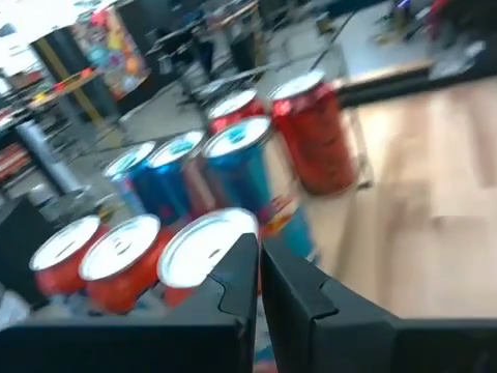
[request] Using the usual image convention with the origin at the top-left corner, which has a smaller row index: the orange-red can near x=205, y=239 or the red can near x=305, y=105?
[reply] The red can
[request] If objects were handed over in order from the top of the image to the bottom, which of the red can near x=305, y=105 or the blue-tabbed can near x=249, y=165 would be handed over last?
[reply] The blue-tabbed can
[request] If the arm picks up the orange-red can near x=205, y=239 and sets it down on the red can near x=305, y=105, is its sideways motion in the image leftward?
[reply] No
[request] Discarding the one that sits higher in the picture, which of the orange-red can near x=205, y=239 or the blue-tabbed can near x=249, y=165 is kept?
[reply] The orange-red can
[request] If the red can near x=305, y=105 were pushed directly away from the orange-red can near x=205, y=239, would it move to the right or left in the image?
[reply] Right
